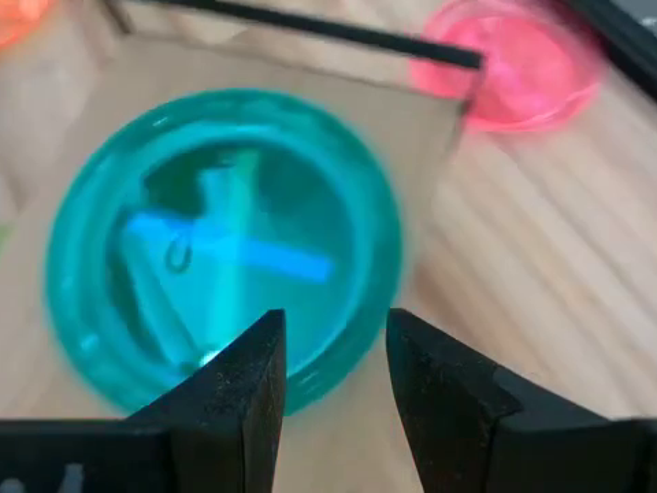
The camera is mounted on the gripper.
Question: Which would the camera see as farther away: pixel 159,370 or pixel 503,363?
Answer: Given pixel 159,370 and pixel 503,363, the farther one from the lens is pixel 503,363.

Question: Okay, how far behind pixel 319,311 does pixel 553,69 sit? Use millimeters.
Answer: The extra depth of pixel 553,69 over pixel 319,311 is 224mm.

Question: I'd like the distance from the camera to pixel 49,244. Use millimeters.
Answer: The distance between the lens and pixel 49,244 is 194mm.

Question: Say whether pixel 326,159 is located less than 100mm from the camera that shot this.
Answer: nope

